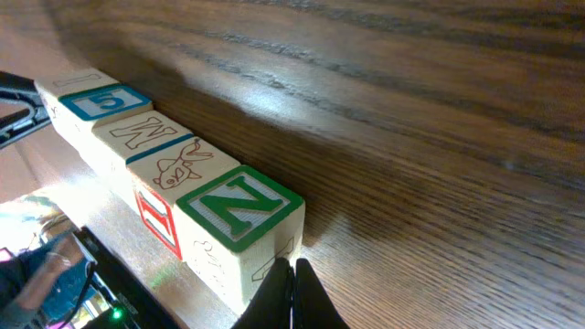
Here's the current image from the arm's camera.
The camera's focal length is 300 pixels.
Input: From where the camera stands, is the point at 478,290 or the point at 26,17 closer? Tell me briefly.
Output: The point at 478,290.
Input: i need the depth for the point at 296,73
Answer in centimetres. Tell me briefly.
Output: I'd estimate 7.9 centimetres.
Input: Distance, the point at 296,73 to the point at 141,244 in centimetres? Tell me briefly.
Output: Roughly 26.9 centimetres in a straight line.
